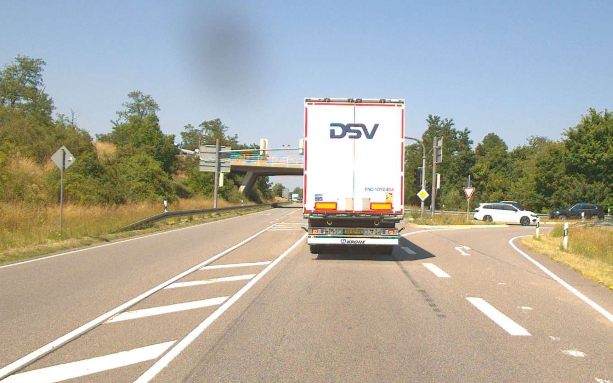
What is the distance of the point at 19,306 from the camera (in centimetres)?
1063

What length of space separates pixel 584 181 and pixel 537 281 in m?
58.0

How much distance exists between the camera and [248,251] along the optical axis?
21.6 meters

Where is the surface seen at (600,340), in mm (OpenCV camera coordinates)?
(3351, 1620, 8147)

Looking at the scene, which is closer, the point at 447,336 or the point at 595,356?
the point at 595,356

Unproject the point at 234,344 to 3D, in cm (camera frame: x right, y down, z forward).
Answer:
(-75, 153, 778)

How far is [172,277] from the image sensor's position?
1436 cm

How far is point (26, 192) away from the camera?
3419 centimetres

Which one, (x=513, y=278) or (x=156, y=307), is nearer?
(x=156, y=307)

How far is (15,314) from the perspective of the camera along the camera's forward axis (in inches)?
392

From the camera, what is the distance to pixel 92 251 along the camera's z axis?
2139cm

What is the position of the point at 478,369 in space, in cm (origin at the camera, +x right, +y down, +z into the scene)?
(159, 157, 671)

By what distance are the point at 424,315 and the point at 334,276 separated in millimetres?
5092

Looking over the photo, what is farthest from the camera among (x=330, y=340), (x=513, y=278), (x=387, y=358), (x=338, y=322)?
(x=513, y=278)

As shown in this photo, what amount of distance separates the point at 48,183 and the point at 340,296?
109 feet

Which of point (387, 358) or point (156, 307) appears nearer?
point (387, 358)

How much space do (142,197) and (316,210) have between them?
3589 cm

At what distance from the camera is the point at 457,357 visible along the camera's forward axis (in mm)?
7176

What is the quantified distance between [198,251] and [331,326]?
1287 cm

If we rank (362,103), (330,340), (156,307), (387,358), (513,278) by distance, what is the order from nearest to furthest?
(387,358) → (330,340) → (156,307) → (513,278) → (362,103)

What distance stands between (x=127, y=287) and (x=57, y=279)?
1839mm

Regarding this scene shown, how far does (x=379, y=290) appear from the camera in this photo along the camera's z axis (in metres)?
12.4

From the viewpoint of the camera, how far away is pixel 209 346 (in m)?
7.60
